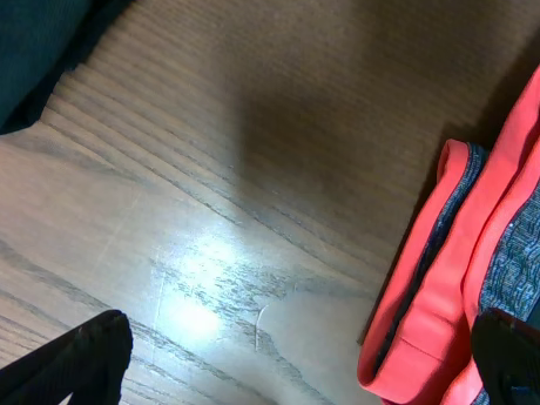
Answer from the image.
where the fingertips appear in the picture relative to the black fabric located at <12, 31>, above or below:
below
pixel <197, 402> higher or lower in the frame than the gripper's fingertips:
lower
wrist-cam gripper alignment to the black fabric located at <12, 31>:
left: 11.0 cm / up: 6.5 cm
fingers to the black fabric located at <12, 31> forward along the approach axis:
8.4 cm
